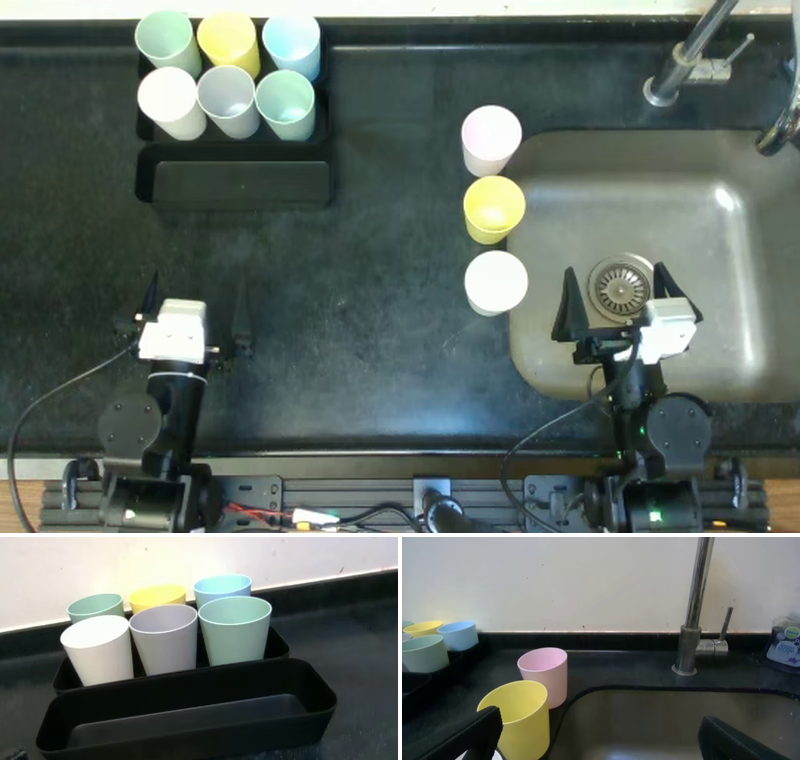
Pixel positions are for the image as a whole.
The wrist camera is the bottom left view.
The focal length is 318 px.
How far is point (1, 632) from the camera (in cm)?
61.6
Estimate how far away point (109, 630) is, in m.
0.435
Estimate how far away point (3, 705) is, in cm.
47.5
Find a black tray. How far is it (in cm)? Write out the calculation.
Pixel: (150, 740)
Edge pixels: (37, 737), (335, 695)
Span in pixels = √((335 - 37)² + (737 - 695)²) = 301 px
Real span ≈ 31.0 cm
Depth = focal length × real span / span in pixels = 318 × 31.0 / 301 = 32.8 cm
